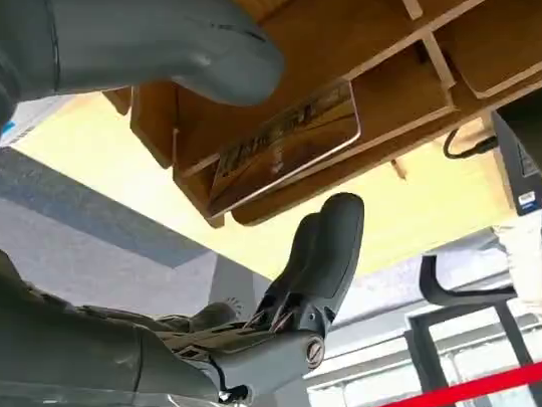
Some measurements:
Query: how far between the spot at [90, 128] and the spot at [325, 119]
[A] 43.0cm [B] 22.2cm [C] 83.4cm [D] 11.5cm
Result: [B]
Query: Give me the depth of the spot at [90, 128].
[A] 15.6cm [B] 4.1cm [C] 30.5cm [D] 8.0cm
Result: [C]
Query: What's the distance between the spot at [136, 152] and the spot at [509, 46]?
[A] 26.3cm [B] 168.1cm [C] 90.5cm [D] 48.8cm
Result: [A]
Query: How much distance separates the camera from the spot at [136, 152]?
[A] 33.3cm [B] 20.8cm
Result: [A]
